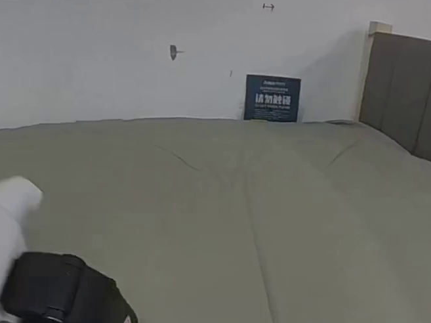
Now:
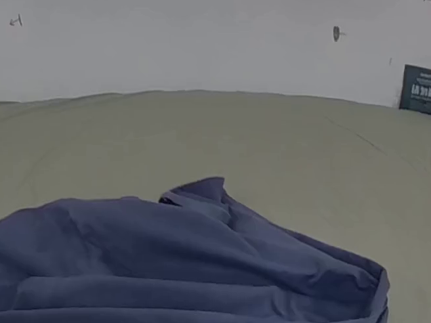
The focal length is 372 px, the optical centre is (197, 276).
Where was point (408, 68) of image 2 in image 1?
[250, 78]
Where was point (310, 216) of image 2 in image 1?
[83, 248]
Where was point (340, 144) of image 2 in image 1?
[150, 166]
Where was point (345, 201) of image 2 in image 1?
[126, 227]
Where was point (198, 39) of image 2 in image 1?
[39, 73]
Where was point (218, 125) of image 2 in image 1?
[37, 161]
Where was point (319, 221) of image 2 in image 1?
[90, 252]
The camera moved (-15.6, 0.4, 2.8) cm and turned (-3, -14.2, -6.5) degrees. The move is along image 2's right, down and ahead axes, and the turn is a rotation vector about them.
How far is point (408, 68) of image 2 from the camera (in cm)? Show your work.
Match in image 1: (250, 78)
Lens distortion: too large to triangulate
Depth by eye ≈ 88.8 cm
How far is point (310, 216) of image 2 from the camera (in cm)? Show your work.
Match in image 1: (83, 248)
Lens distortion: too large to triangulate
Depth by eye ≈ 42.8 cm
